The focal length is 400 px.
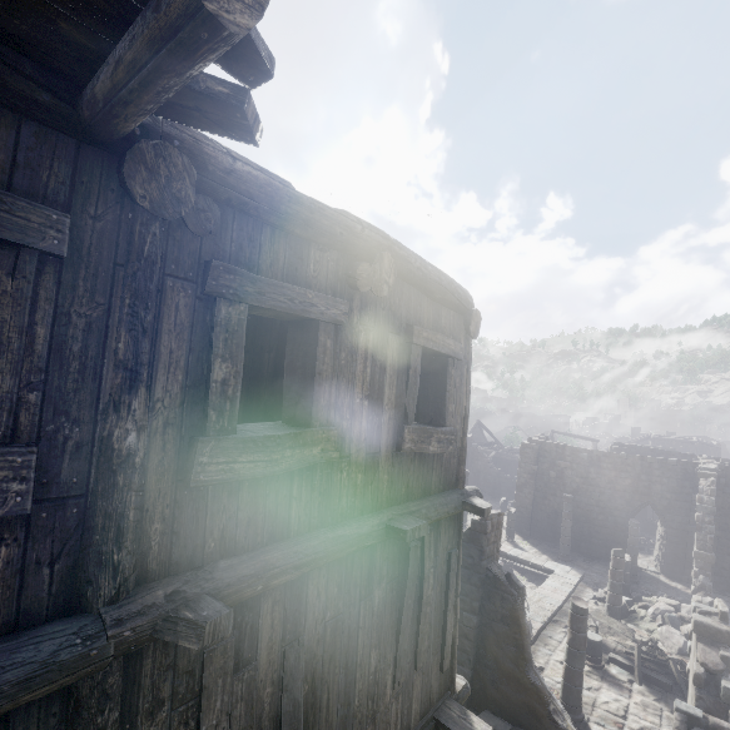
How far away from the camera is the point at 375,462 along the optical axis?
13.3 feet

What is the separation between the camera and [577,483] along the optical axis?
2697 centimetres

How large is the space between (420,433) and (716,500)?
26941mm

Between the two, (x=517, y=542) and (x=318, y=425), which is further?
(x=517, y=542)

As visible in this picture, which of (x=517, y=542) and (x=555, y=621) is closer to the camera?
(x=555, y=621)

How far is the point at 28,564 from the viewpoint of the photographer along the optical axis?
76.4 inches

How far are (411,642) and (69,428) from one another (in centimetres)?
446

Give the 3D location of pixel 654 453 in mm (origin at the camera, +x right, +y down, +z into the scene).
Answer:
(23570, 7291, 32201)

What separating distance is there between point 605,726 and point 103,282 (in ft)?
54.7

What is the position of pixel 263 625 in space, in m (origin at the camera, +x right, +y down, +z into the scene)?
(-0.75, 1.93, 2.93)

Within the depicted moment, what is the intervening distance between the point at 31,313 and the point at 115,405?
58 centimetres

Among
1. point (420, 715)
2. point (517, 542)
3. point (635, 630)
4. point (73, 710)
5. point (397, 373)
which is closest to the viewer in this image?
point (73, 710)

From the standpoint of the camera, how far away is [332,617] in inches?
139

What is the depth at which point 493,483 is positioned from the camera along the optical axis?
132 ft

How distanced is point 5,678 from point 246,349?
394 cm

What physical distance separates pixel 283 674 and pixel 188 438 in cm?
205

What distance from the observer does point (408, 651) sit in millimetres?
4624

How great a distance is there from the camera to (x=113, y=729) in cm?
214

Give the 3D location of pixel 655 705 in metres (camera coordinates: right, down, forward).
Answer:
(9.28, 10.89, 12.45)

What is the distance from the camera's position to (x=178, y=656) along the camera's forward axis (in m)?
2.44

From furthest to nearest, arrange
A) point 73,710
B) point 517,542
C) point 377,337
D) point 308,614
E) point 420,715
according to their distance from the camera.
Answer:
point 517,542 → point 420,715 → point 377,337 → point 308,614 → point 73,710

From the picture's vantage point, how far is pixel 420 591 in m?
4.77

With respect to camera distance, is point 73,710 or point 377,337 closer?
point 73,710
